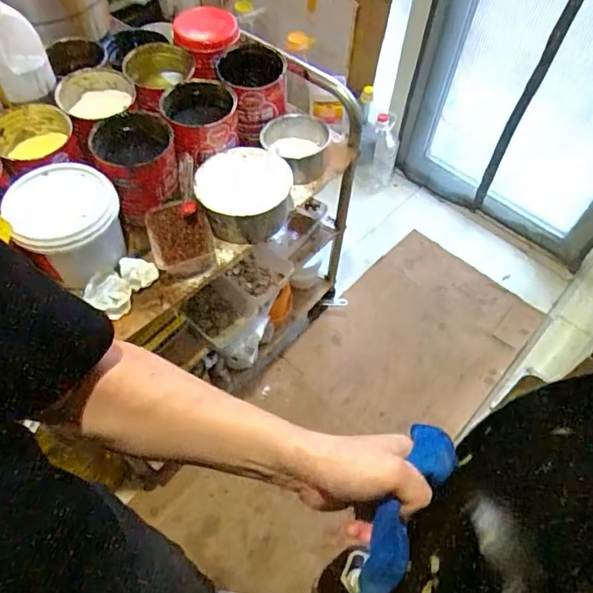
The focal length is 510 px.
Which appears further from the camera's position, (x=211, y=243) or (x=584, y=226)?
(x=584, y=226)

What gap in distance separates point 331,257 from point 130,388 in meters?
1.234

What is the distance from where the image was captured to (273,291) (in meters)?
1.297

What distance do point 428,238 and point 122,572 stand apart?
5.467 feet

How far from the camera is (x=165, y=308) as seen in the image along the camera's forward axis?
0.941 metres

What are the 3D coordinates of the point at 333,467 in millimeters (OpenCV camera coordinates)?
(29, 137, 405)

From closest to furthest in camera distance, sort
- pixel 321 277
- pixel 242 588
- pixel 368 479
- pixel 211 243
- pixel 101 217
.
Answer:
pixel 368 479 < pixel 101 217 < pixel 211 243 < pixel 242 588 < pixel 321 277

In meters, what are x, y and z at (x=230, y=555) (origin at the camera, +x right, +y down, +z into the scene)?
(-0.187, 0.736, 1.441)

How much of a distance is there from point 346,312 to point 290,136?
82.4cm

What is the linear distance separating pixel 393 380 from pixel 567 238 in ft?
2.586

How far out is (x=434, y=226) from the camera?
76.06 inches

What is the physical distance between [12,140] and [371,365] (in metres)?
1.193

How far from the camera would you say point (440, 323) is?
69.67 inches

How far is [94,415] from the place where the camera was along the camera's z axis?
1.446 feet

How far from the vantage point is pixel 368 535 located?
42.1cm

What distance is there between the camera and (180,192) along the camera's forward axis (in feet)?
3.243

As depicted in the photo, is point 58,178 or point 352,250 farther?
point 352,250

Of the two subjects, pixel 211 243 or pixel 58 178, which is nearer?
pixel 58 178

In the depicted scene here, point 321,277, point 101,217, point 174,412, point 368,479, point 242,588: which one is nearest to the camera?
point 368,479

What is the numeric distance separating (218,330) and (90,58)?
642 mm

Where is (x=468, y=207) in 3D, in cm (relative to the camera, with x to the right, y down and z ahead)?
(65.4, -33.6, 192.1)

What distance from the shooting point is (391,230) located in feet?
6.389

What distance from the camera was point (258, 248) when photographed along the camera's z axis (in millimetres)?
1318
